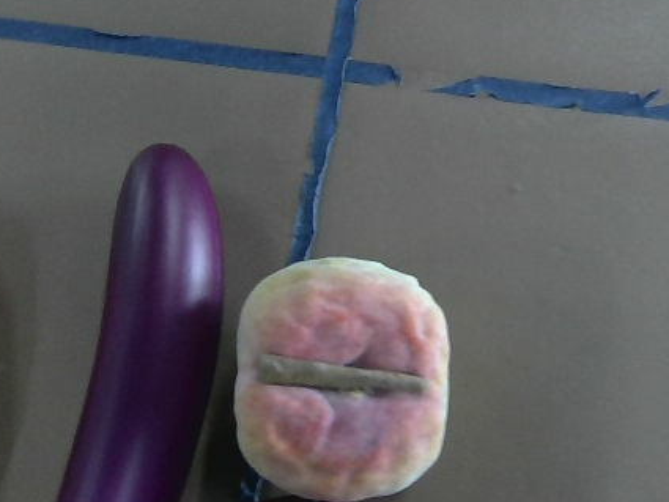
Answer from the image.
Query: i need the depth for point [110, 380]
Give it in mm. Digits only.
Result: 259
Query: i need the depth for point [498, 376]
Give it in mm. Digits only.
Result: 276
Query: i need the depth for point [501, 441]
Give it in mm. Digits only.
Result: 271
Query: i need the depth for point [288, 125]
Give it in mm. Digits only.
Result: 309
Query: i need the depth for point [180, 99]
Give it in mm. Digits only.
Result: 318
